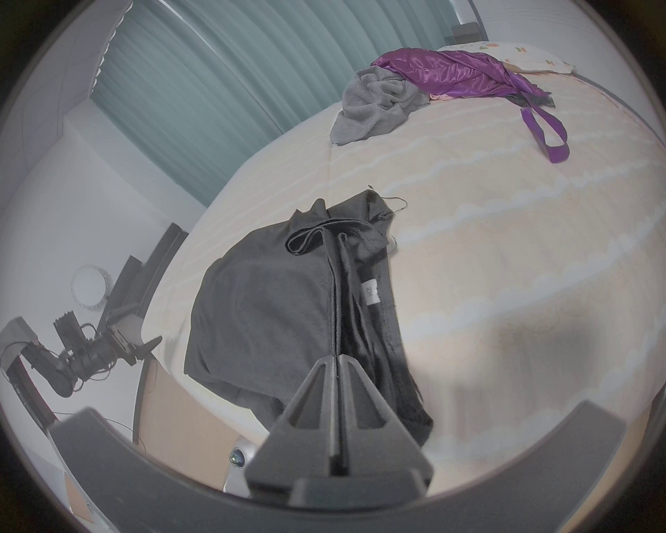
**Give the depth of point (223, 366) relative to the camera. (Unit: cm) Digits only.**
14.9

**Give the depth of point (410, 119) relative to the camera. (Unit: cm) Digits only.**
26.5

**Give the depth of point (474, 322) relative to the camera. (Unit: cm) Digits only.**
8.9

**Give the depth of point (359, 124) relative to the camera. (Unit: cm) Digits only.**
28.5

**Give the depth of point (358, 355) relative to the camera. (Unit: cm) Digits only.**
10.1

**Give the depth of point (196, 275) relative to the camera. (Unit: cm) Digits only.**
38.4

